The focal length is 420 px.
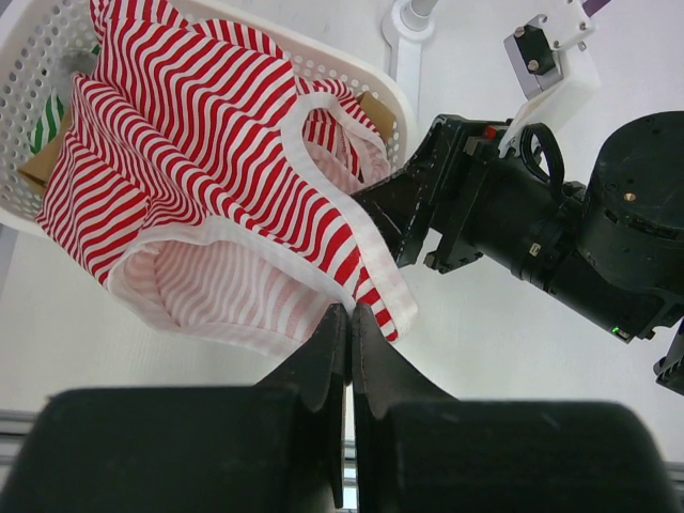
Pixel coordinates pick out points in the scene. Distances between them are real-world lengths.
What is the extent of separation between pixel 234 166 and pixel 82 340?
11.04 inches

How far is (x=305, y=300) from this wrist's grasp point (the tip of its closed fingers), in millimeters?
29

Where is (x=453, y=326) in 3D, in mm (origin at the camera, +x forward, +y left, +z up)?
(467, -119, -78)

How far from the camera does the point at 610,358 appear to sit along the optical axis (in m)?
0.508

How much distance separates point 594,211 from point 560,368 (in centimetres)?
38.6

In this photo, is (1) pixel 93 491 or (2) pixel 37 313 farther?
(2) pixel 37 313

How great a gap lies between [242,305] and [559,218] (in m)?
0.173

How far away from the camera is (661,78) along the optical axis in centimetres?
58.4

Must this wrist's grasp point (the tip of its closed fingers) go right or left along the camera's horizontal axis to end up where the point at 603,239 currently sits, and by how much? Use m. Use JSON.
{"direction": "right", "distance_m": 0.106}

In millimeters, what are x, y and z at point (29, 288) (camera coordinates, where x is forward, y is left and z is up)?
(382, 295, -29)

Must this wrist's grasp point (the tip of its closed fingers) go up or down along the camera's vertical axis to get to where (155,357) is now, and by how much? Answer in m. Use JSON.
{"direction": "down", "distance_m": 0.077}

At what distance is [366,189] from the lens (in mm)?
304

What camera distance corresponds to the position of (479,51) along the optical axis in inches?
20.56

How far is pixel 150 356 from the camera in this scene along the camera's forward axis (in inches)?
15.60

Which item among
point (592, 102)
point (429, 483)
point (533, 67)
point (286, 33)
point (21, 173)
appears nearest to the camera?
point (429, 483)

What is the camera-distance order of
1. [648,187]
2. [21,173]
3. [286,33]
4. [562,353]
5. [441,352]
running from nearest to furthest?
[648,187]
[21,173]
[286,33]
[441,352]
[562,353]

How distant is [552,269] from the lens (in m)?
0.229

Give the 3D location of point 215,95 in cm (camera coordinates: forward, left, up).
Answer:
(23.9, 7.6, 9.3)

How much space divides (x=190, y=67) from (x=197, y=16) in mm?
169

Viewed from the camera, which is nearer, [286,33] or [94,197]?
[94,197]

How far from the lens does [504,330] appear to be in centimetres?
48.1

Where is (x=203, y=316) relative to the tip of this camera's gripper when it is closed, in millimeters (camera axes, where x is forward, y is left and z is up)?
(51, 70, -10)

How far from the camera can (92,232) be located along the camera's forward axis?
9.93 inches

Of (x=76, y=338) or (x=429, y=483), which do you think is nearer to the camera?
(x=429, y=483)

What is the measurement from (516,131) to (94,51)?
38.8 centimetres

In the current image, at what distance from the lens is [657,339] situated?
20.72 inches

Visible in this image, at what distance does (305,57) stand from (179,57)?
0.168m
